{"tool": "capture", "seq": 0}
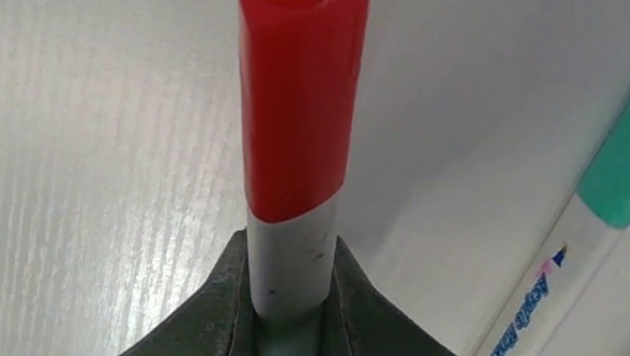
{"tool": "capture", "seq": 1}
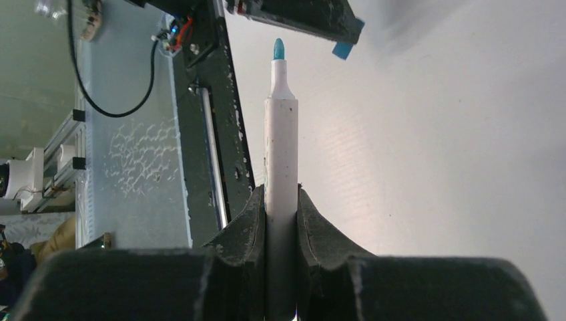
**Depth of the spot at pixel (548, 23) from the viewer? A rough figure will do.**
7 inches

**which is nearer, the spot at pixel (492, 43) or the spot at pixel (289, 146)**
the spot at pixel (289, 146)

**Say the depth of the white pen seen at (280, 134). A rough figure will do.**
4 inches

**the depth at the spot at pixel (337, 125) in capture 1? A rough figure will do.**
10 inches

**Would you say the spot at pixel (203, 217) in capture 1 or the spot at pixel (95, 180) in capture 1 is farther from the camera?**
the spot at pixel (95, 180) in capture 1

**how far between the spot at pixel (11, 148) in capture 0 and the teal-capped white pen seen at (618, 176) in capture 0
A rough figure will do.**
5 inches

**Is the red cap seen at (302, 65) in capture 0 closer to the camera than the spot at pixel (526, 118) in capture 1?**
yes

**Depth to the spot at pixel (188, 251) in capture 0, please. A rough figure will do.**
6 inches

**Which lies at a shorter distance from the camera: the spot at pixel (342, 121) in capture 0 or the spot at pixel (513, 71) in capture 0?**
the spot at pixel (342, 121) in capture 0

